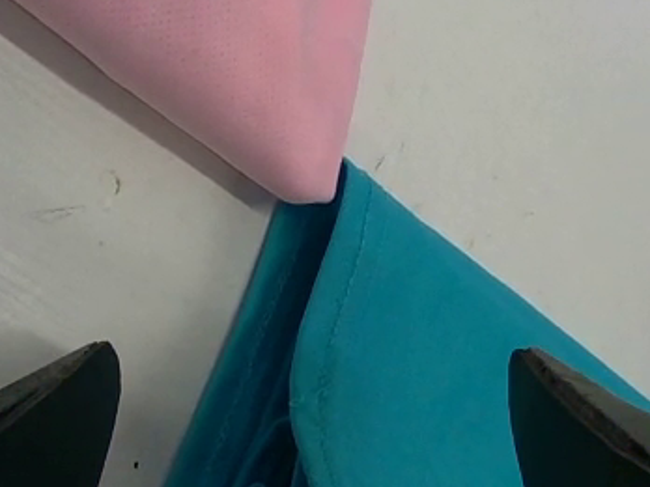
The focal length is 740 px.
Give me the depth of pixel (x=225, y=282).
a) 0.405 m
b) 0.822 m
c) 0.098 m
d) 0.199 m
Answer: d
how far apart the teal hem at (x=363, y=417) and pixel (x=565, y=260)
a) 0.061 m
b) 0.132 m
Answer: b
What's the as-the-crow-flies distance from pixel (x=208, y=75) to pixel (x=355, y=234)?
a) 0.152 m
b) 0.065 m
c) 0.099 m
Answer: b
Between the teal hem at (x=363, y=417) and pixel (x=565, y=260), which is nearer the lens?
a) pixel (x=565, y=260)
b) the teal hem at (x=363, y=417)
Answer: b
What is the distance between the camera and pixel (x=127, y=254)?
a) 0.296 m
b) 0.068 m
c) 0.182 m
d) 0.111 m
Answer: c
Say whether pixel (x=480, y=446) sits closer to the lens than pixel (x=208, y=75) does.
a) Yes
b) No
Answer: b
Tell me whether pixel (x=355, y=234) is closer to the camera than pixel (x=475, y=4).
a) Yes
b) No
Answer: a
